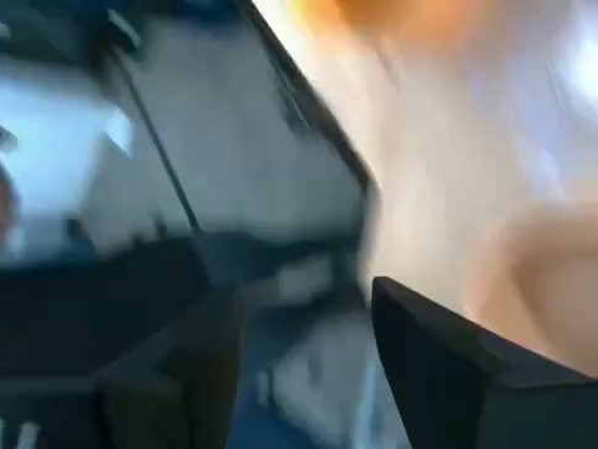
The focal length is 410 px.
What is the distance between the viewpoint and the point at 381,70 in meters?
0.441

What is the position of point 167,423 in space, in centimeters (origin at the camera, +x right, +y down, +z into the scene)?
(-1.7, 2.5, 5.0)

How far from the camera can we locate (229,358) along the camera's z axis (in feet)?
0.271

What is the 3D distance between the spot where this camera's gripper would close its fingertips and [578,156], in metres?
0.322

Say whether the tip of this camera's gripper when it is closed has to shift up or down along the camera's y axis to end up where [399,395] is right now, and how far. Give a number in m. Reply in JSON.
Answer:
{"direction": "down", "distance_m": 0.019}

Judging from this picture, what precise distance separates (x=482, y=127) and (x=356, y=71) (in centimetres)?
15.6

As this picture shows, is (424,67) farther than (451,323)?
Yes

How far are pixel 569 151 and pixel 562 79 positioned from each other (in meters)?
0.058

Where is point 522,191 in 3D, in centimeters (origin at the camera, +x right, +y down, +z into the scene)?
(19.3, -2.9, 36.2)

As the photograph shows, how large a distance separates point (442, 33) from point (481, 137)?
107 millimetres

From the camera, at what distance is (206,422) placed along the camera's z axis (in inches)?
2.68

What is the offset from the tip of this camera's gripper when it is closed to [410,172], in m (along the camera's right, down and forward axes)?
(0.112, -0.073, 0.322)

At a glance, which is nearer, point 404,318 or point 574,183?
point 404,318

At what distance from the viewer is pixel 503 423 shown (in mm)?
57

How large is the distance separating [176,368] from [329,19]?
0.496 metres

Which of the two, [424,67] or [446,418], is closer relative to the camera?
[446,418]

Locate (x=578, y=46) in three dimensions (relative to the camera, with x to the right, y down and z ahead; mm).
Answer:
(215, -137, 325)

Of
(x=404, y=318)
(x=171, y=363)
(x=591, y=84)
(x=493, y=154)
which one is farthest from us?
(x=493, y=154)

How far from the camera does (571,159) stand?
13.29 inches

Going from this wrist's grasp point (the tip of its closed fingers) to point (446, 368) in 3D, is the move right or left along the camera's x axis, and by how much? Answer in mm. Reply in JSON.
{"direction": "right", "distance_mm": 21}

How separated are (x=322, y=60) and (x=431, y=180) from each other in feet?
0.665

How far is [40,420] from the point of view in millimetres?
34

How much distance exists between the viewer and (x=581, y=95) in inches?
12.91

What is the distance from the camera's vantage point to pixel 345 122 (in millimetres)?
480

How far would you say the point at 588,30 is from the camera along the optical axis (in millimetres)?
319

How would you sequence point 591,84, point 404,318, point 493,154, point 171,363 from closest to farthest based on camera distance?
point 171,363, point 404,318, point 591,84, point 493,154

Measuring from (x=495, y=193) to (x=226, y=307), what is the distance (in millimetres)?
356
